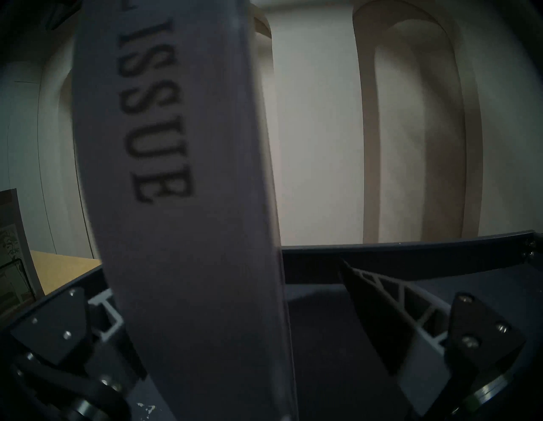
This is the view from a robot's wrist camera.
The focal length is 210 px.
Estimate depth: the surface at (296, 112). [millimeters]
1185 mm

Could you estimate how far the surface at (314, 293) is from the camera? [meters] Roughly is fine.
0.26 m

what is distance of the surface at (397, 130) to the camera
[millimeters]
1266 mm

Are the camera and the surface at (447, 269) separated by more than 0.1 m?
yes

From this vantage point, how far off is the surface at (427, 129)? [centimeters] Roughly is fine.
122 cm

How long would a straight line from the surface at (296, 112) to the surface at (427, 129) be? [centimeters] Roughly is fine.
90 cm

